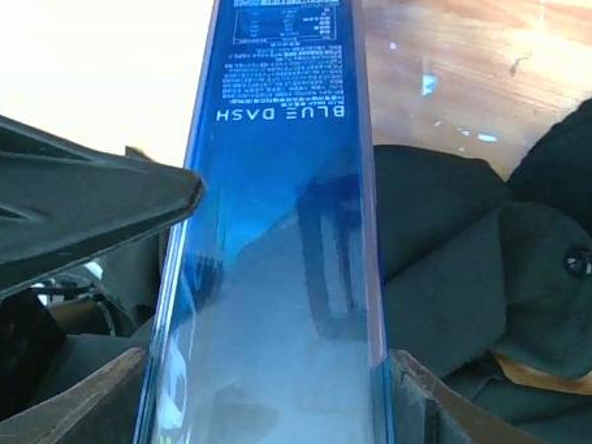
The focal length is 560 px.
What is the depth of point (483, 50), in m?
0.256
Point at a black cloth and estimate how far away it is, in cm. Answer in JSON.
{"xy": [538, 262], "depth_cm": 23.1}
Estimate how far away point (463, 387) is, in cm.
25.5
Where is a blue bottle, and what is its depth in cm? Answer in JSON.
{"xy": [262, 438], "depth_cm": 12.5}
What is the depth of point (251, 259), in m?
0.147
